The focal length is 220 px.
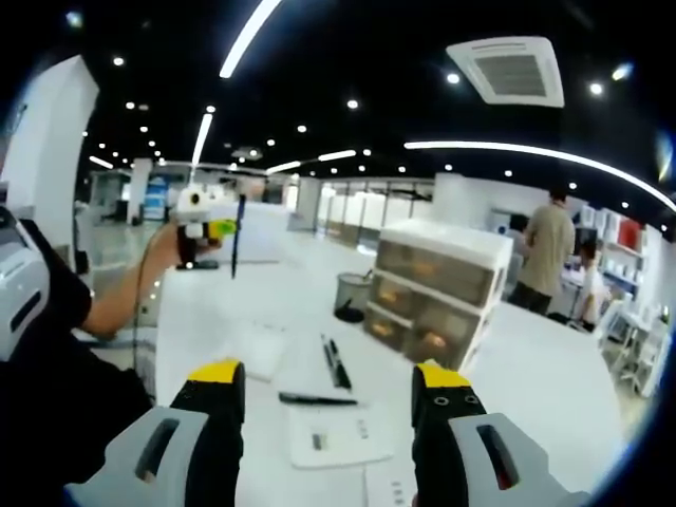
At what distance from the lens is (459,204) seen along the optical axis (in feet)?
14.175

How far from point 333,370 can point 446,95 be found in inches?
120.59

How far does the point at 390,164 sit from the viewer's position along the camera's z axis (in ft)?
15.741

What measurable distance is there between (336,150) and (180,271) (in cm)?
471.6

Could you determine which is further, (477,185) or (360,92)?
(477,185)

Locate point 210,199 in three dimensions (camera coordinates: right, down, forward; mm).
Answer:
(-242, -125, 386)

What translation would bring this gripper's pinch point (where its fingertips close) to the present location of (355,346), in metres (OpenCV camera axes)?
(0.031, 0.103, 0.268)

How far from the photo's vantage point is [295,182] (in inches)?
188.48

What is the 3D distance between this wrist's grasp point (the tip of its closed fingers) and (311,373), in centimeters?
21.6

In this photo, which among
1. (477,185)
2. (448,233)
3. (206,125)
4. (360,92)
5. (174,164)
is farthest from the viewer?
(174,164)

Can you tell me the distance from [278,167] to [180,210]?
5.002 m

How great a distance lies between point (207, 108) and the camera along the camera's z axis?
2723 mm

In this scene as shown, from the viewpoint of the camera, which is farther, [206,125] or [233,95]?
[206,125]

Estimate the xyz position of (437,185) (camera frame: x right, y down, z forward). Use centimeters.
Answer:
(245.2, -178.5, 460.7)

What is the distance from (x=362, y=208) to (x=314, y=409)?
5.005 meters

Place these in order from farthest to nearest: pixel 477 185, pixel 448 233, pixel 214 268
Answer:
pixel 477 185
pixel 214 268
pixel 448 233

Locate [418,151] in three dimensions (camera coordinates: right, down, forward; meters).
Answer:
(1.757, -2.250, 3.938)

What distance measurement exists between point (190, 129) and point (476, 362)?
5.398 meters

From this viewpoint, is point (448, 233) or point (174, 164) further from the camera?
point (174, 164)

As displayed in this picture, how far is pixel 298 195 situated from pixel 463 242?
492.2 centimetres

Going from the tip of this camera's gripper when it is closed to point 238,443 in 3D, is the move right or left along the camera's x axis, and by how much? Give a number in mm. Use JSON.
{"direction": "left", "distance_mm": 49}

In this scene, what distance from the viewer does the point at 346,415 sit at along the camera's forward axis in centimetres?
22.3

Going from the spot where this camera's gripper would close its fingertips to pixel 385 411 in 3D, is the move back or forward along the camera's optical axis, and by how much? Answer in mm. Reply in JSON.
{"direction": "forward", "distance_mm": 114}

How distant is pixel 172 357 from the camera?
0.853ft

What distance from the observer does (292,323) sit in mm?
451

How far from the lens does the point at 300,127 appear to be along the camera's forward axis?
363.3cm

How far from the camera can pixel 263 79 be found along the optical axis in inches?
84.88
